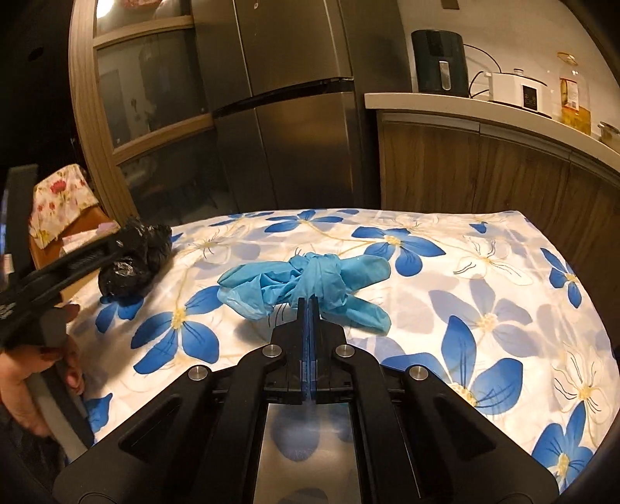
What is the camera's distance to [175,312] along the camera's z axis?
186 mm

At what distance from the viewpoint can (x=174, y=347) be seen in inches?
6.05

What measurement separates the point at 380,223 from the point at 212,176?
106.5 centimetres

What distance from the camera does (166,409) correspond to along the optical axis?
0.169 ft

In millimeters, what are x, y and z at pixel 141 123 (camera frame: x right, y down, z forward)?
(-742, -551, 756)

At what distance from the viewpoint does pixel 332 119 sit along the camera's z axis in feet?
1.933

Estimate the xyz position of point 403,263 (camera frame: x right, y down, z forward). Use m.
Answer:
(0.091, 0.015, 0.210)

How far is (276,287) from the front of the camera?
0.443ft

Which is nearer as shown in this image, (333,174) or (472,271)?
(472,271)

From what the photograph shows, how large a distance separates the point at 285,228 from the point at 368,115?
549mm

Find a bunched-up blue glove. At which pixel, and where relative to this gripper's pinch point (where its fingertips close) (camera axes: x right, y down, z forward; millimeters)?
(305,279), offset (-2, -17, 8)

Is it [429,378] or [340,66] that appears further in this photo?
[340,66]

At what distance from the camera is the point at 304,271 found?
14.3cm

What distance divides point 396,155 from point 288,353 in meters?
0.721

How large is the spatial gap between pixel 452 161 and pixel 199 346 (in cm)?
70.9

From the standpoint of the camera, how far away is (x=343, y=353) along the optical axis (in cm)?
8.0

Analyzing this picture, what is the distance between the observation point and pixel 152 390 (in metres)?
0.120

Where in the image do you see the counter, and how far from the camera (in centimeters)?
(484, 113), 39.1 centimeters

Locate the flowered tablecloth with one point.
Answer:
[445, 310]

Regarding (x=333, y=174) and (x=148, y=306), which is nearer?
(x=148, y=306)

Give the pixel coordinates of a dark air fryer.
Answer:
[438,62]
